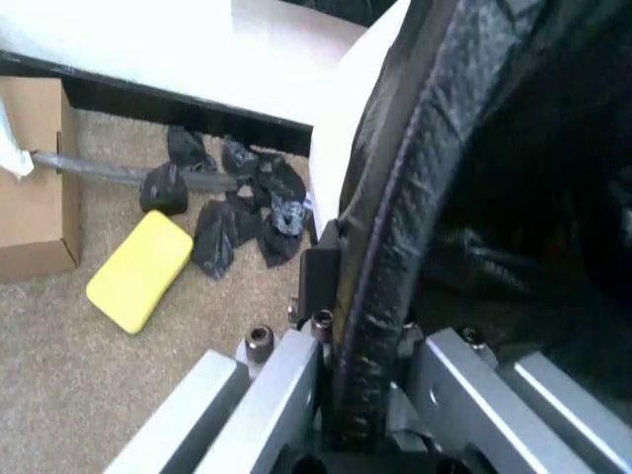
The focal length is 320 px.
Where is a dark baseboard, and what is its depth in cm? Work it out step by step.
Position in the image: (91, 91)
Edge pixels: (149, 120), (157, 89)
Size in the image = √((157 − 149)² + (120 − 89)²) = 32 px
Physical size ≈ 4.6 cm
Depth = focal length × physical size / size in the image = 320 × 4.6 / 32 = 46.0 cm
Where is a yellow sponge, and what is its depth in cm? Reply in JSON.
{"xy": [125, 288], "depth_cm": 37.8}
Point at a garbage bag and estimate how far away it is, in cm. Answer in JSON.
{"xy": [163, 188], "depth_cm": 43.2}
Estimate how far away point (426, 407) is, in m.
0.084
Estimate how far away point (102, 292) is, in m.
0.368
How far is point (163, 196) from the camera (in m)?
0.432
